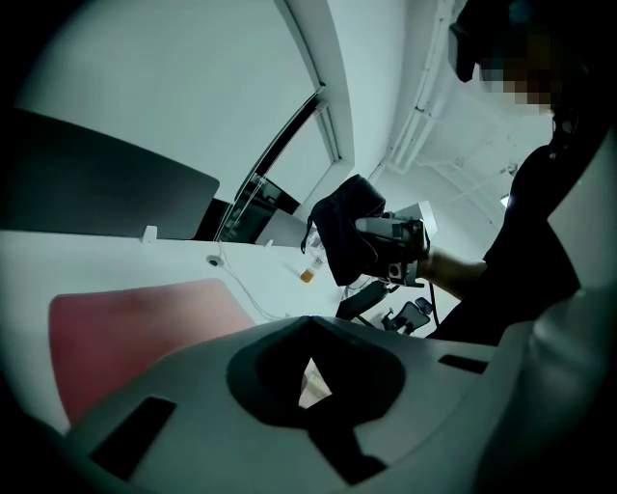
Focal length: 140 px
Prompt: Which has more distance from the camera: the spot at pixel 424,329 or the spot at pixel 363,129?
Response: The spot at pixel 424,329, by depth.

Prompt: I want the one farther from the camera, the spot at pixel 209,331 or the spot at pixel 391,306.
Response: The spot at pixel 391,306 is farther.

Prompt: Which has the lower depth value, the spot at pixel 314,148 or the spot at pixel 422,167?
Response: The spot at pixel 314,148, it seems.

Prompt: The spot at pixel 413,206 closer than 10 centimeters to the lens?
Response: no

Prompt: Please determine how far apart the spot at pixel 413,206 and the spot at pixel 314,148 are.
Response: About 103.2 centimeters apart.

